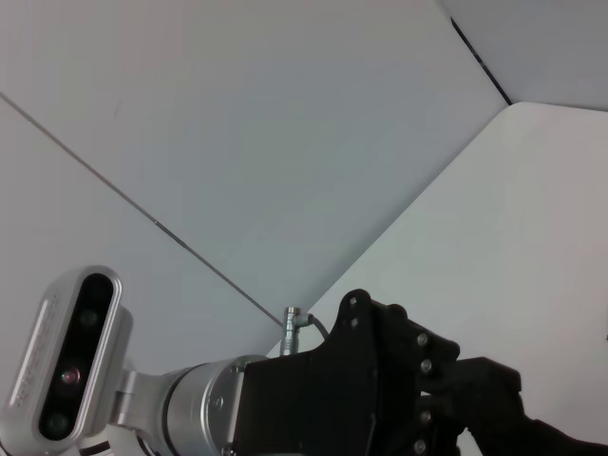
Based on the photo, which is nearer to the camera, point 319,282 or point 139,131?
point 139,131

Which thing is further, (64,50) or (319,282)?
(319,282)

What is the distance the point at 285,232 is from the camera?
2.244 feet

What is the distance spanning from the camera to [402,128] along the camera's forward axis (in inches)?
27.43

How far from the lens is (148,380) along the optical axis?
27.3 centimetres

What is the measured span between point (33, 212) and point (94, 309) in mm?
391

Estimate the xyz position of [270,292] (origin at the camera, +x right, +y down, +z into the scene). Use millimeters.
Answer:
(-49, 76, 699)

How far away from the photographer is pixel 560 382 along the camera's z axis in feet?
1.349

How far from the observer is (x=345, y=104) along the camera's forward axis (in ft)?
2.178

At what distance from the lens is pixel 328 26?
0.632 m

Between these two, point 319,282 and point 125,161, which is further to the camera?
point 319,282

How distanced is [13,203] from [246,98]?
25.8 centimetres

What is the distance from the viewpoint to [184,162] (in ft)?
2.038

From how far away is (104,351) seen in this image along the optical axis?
0.241 m

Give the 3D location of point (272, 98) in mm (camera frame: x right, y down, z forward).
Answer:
(-42, -144, 634)

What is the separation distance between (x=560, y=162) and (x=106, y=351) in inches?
19.03

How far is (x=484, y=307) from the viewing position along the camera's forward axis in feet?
1.672

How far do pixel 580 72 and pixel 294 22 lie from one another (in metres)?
0.298

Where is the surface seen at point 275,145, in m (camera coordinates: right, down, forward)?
(-0.040, -0.095, 0.650)

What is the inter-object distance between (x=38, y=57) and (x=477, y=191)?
1.526 ft

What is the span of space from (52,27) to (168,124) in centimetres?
13.7
